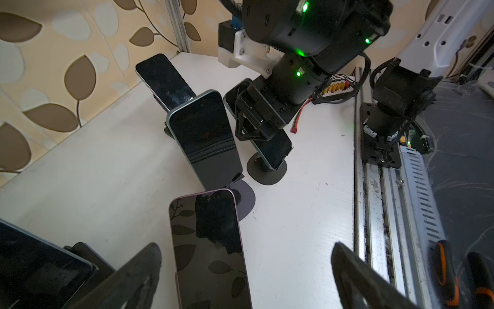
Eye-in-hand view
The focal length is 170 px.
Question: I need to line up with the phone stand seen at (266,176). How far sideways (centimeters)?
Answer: Right by 4.1 centimeters

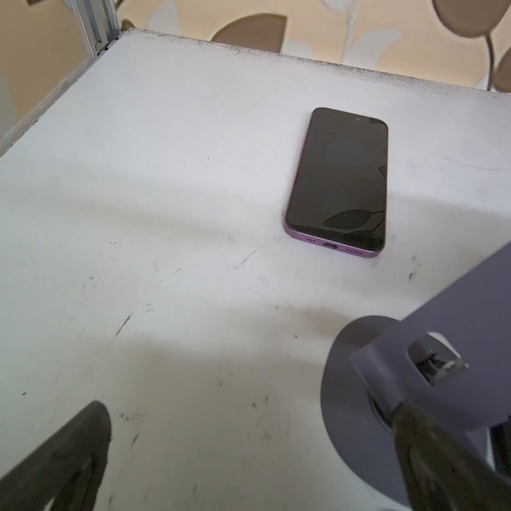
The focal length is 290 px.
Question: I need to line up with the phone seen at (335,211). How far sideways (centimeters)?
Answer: Right by 5.9 centimeters

